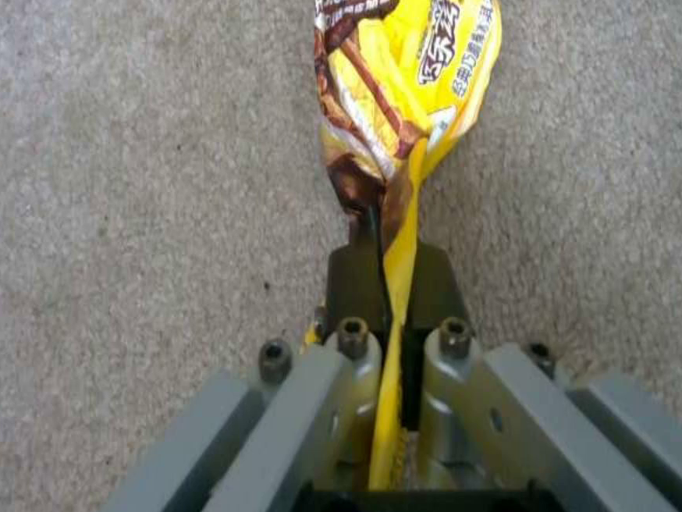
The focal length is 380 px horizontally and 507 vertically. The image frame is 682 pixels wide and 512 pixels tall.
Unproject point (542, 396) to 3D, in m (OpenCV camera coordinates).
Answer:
(0.039, 0.020, 0.071)

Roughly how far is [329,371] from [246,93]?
110 millimetres

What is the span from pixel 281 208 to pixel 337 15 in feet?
0.183

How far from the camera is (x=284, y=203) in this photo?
146 millimetres

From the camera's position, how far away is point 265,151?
0.152 meters

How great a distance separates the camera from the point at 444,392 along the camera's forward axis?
9.1 cm

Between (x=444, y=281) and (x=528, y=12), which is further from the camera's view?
(x=528, y=12)

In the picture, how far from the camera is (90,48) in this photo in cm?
17.4

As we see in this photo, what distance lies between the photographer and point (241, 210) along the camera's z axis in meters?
0.147

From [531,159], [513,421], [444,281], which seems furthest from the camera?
[531,159]

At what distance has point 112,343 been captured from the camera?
0.470 ft

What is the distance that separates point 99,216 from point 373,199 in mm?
111

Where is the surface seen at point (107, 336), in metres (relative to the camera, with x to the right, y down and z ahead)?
(-0.087, 0.023, 0.144)

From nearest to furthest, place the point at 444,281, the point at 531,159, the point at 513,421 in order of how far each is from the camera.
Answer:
the point at 513,421, the point at 444,281, the point at 531,159

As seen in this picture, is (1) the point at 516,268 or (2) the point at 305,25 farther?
(2) the point at 305,25

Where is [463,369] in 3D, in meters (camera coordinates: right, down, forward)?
(0.029, 0.020, 0.088)

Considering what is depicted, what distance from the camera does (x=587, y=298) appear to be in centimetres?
12.6

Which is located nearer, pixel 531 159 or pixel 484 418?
pixel 484 418

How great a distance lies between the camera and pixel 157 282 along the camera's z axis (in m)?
0.146

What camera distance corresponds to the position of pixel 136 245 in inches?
5.90

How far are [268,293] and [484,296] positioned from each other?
7.7cm

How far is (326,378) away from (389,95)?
0.254ft

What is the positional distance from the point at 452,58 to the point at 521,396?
0.090m
